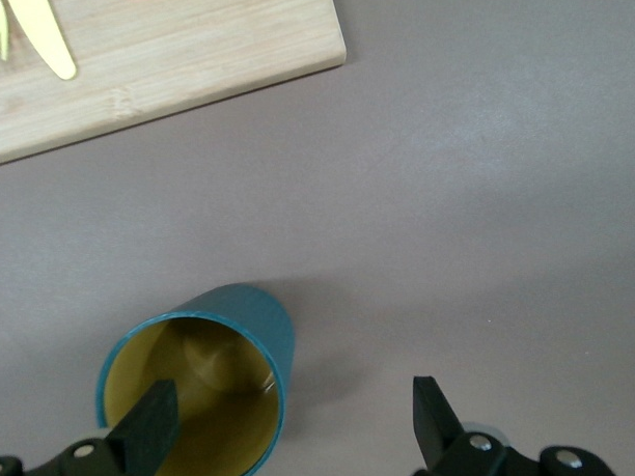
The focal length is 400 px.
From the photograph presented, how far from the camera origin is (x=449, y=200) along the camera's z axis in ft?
0.850

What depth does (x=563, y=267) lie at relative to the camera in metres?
0.258

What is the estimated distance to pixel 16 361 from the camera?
272mm

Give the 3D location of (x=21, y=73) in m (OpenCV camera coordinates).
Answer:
(-0.180, -0.100, 0.244)

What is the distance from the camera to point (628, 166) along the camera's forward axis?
25.4 cm

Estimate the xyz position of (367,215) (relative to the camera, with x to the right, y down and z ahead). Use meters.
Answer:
(0.033, -0.015, 0.261)

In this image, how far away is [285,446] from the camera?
0.879 ft

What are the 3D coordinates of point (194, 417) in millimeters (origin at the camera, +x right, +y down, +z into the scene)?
(-72, 105, 234)

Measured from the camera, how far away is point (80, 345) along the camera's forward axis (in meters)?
0.270

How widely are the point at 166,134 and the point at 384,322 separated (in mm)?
188

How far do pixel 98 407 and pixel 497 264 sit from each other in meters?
0.236

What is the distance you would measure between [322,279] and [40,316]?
0.192 meters

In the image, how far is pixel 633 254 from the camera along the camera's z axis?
25.6cm

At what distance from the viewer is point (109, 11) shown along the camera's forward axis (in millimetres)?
241

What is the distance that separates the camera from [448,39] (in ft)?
0.839

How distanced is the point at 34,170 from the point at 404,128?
9.65 inches

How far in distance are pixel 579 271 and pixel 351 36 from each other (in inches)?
8.37

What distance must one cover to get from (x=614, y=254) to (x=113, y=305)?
0.332m
